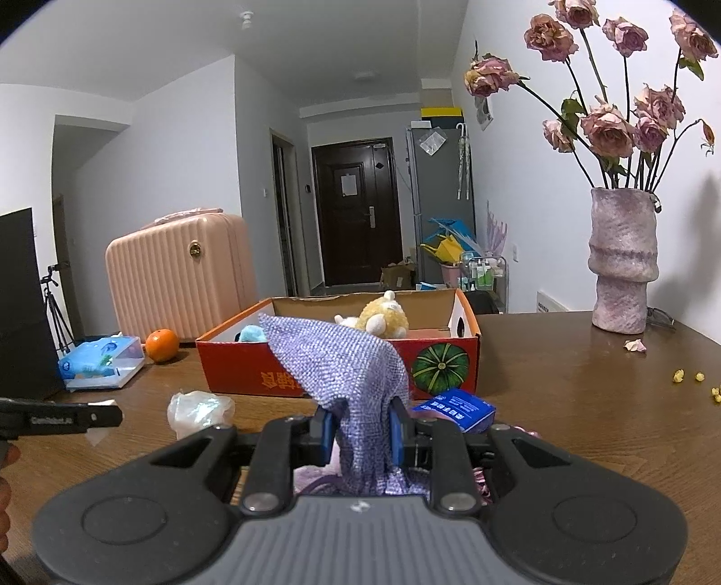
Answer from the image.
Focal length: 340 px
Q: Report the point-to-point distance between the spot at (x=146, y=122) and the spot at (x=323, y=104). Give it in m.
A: distance from the spot at (x=146, y=122) to the spot at (x=323, y=104) is roughly 2.44 metres
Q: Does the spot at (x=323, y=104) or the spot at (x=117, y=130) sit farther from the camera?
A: Comparing the spot at (x=323, y=104) with the spot at (x=117, y=130), the object at greater depth is the spot at (x=323, y=104).
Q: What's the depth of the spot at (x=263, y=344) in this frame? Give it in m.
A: The spot at (x=263, y=344) sits 0.35 metres from the camera.
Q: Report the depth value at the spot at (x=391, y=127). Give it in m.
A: The distance between the lens and the spot at (x=391, y=127) is 4.12 metres.
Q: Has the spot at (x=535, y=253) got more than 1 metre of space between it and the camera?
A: Yes
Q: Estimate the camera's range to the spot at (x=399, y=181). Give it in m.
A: In camera coordinates, the spot at (x=399, y=181) has a depth of 4.41 metres.
